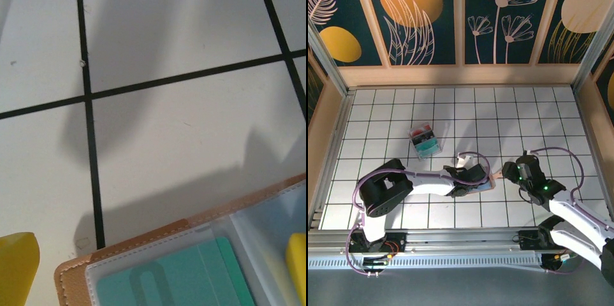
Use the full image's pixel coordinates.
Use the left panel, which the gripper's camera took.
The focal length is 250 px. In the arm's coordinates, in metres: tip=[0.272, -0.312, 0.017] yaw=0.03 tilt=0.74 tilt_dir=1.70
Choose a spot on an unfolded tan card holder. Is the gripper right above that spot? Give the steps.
Unfolded tan card holder: pixel (71, 277)
Spot straight below the gripper: (162, 245)
Offset right in the image ≈ -0.038 m
Offset up in the image ≈ -0.013 m
Image right, in the arm's axes = (cos(yaw), sin(yaw)) = (cos(0.03), sin(0.03)) = (1.000, 0.030)
Image up, in the arm's axes = (-sin(yaw), cos(yaw)) = (-0.030, 1.000)
Move = offset right × image right + offset up × image up = -0.038 × (1.000, 0.030) + (-0.013) × (-0.030, 1.000) = (-0.038, -0.014) m
New position = tip + move = (0.272, -0.312) + (-0.038, -0.014) = (0.234, -0.326) m
Length of the move = √((-0.038)² + (-0.014)²) = 0.040 m
Lined up (within 0.02 m)? 0.040 ≥ 0.02, so no
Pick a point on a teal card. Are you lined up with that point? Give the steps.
Teal card: pixel (172, 283)
Spot straight below the gripper: (162, 245)
Offset right in the image ≈ 0.004 m
Offset up in the image ≈ -0.013 m
Image right, in the arm's axes = (cos(yaw), sin(yaw)) = (cos(0.03), sin(0.03)) = (1.000, 0.030)
Image up, in the arm's axes = (-sin(yaw), cos(yaw)) = (-0.030, 1.000)
Move = offset right × image right + offset up × image up = 0.004 × (1.000, 0.030) + (-0.013) × (-0.030, 1.000) = (0.004, -0.013) m
New position = tip + move = (0.272, -0.312) + (0.004, -0.013) = (0.276, -0.325) m
Length of the move = √(0.004² + (-0.013)²) = 0.014 m
Lined up (within 0.02 m)? 0.014 < 0.02, so yes
